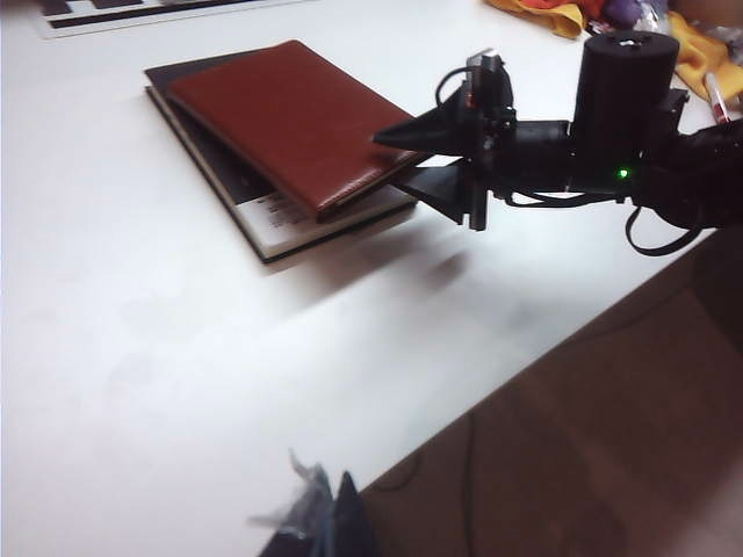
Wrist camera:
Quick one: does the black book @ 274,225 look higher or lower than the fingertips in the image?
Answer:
The black book @ 274,225 is higher in the image.
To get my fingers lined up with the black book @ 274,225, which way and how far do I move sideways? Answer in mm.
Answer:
The lateral move that lines the hand up with the black book @ 274,225 is 86 millimetres to the left.
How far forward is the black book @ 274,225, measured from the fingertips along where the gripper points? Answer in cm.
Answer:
The fingertips would come level with the black book @ 274,225 after a forward move of 35.1 centimetres.
